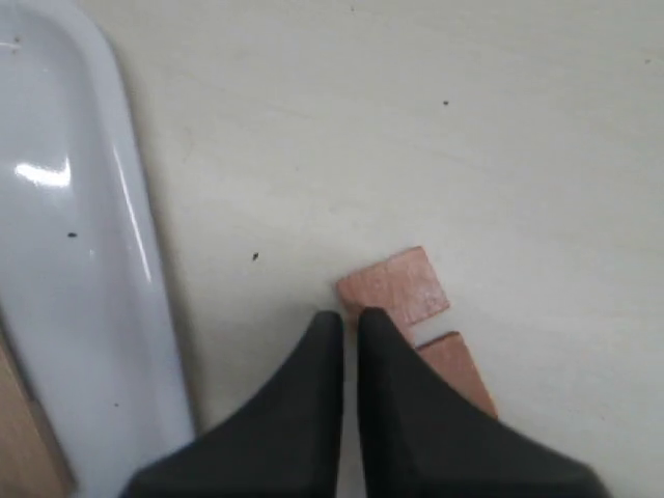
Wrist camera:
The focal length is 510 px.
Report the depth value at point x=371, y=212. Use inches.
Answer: 5.5 in.
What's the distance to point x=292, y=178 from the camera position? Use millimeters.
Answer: 139 mm.
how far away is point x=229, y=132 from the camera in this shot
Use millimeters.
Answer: 139 mm.
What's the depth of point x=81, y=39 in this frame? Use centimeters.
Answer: 13.4 cm.
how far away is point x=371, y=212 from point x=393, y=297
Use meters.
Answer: 0.024 m.
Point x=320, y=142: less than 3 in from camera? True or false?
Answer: False.
